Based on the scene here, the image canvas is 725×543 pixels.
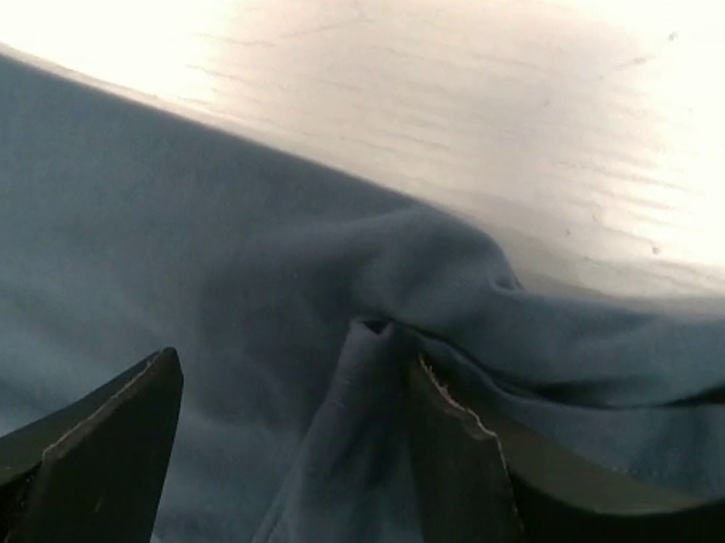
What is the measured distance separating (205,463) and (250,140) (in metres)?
0.09

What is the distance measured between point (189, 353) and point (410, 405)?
0.191 ft

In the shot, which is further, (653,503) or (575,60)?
(575,60)

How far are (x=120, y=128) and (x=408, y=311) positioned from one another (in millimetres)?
87

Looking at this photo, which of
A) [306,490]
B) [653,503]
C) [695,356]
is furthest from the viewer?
[306,490]

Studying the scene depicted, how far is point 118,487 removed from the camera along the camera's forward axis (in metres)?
0.10

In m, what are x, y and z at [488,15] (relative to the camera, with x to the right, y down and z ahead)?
(0.026, -0.054, 0.137)

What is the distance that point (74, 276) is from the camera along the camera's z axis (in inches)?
6.55

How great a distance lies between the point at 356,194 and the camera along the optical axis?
14.5 cm

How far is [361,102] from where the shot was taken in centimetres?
14.6

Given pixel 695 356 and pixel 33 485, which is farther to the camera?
pixel 695 356

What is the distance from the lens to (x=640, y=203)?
0.14m

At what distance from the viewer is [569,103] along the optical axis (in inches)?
5.37

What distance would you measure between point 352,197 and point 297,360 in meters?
0.04

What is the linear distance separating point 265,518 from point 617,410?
90 millimetres

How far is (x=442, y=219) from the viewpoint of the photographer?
0.14 meters

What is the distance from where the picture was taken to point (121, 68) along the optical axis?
15.8cm

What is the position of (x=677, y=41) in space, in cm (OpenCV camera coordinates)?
(6.2, -4.5, 13.0)

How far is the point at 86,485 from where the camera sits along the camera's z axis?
0.283 feet

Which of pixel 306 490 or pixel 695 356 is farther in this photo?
pixel 306 490

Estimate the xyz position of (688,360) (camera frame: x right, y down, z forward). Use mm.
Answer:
(64, 18, 127)

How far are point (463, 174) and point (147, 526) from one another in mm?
99

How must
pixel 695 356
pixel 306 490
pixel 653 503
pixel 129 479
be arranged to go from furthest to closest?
pixel 306 490
pixel 695 356
pixel 129 479
pixel 653 503
